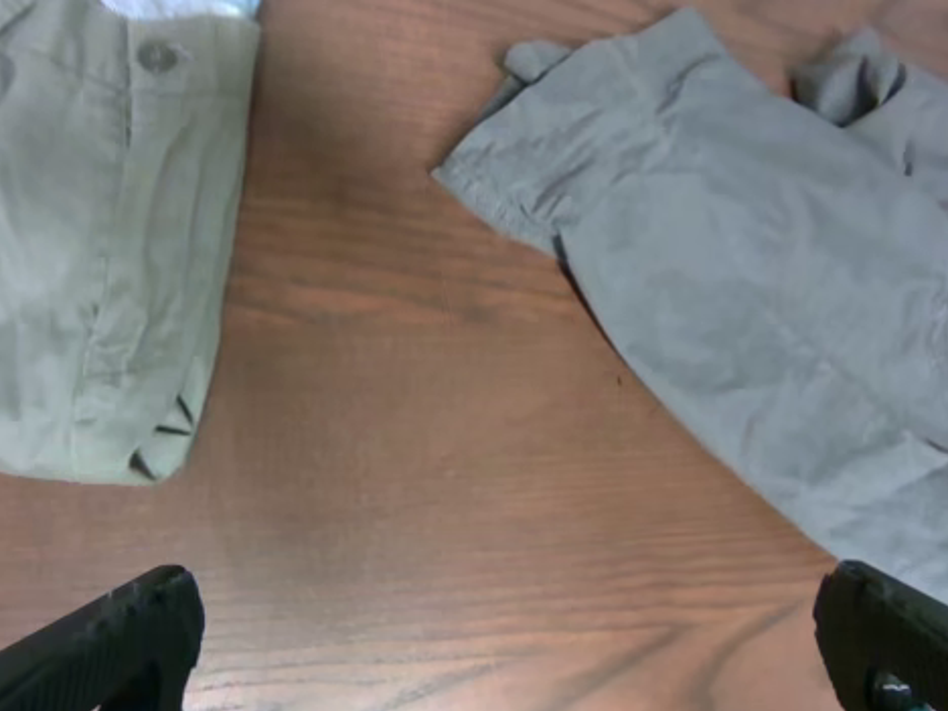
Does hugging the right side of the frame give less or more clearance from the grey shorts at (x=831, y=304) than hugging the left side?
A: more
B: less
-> B
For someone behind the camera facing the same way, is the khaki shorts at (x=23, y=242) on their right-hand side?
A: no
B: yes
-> A
